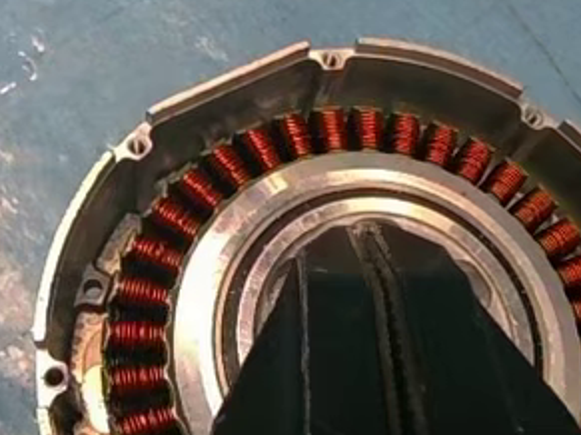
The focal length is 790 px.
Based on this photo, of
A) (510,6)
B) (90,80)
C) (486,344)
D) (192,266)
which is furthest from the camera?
(510,6)

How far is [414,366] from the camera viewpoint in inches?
2.74

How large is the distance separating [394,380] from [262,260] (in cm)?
4.0

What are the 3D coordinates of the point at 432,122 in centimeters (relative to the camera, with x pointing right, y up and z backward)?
(2.2, 1.5, -12.3)

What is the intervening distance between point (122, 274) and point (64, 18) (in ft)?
0.252

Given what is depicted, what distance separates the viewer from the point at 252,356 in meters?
0.076

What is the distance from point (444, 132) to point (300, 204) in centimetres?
2.7

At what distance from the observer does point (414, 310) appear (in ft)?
0.249

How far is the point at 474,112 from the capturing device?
121mm

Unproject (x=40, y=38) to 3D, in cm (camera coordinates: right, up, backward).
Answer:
(-5.1, 3.7, -15.9)

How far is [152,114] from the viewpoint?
11.2 cm

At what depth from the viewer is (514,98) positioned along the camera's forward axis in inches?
4.71

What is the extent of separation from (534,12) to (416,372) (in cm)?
14.3

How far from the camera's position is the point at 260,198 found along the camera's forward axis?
11.0 cm

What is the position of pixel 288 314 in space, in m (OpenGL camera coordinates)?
(0.000, -0.009, -0.079)

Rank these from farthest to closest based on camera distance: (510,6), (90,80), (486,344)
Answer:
(510,6) > (90,80) > (486,344)

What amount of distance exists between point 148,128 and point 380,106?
0.118 ft

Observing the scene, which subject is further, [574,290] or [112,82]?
[112,82]

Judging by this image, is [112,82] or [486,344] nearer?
[486,344]

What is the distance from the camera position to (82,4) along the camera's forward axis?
0.164m

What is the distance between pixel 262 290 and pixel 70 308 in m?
0.027

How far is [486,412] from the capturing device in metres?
0.066
